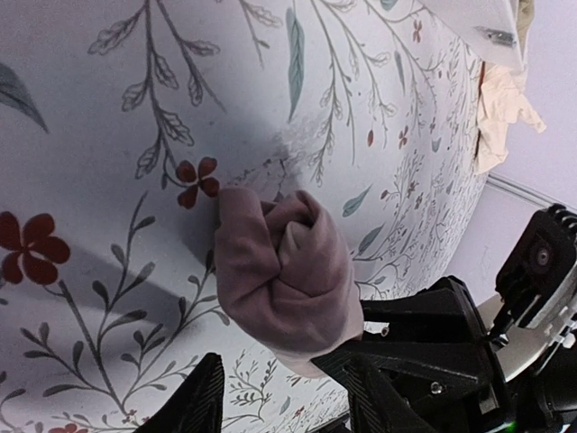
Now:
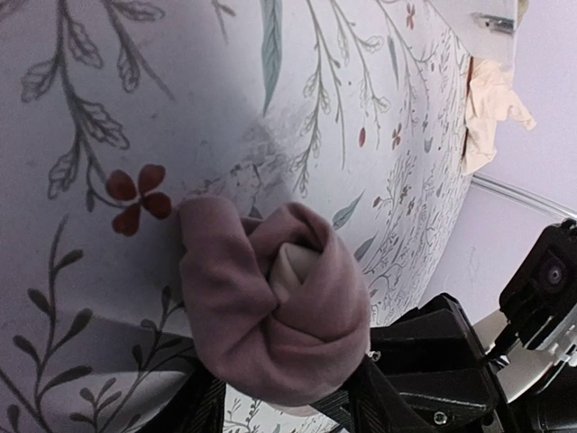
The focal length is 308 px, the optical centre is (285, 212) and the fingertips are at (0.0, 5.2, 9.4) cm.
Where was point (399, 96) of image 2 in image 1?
[406, 101]
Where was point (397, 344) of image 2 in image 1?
[396, 316]
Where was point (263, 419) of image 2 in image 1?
[276, 388]
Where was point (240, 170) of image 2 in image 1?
[270, 163]
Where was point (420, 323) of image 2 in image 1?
[420, 299]
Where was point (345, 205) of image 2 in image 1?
[355, 195]
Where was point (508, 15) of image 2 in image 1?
[506, 29]
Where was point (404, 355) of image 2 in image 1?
[406, 329]
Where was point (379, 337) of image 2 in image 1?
[379, 309]
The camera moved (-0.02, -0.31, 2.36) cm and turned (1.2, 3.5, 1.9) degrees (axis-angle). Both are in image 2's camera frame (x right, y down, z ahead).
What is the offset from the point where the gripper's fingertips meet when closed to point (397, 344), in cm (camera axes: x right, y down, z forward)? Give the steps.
Match in image 1: (396, 316)
Lens distortion: too large to triangulate
Depth by eye ≈ 11.5 cm
Right of the camera ≈ 4.7 cm
Down from the camera ≈ 5.5 cm
From the fingertips = (right, down, depth) - fingertips = (4.7, 5.5, 11.5) - (0.0, 5.2, 9.4) = (4.7, 0.3, 2.1) cm
Is that point where the fingertips would close? no
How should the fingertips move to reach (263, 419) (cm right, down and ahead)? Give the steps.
Match in image 1: (276, 388)
Lens distortion: too large to triangulate
Depth by eye ≈ 15.6 cm
Right of the camera ≈ -1.3 cm
Down from the camera ≈ 12.5 cm
From the fingertips = (right, down, depth) - fingertips = (-1.3, 12.5, 15.6) - (0.0, 5.2, 9.4) = (-1.3, 7.3, 6.2) cm
Is that point where the fingertips would close? no
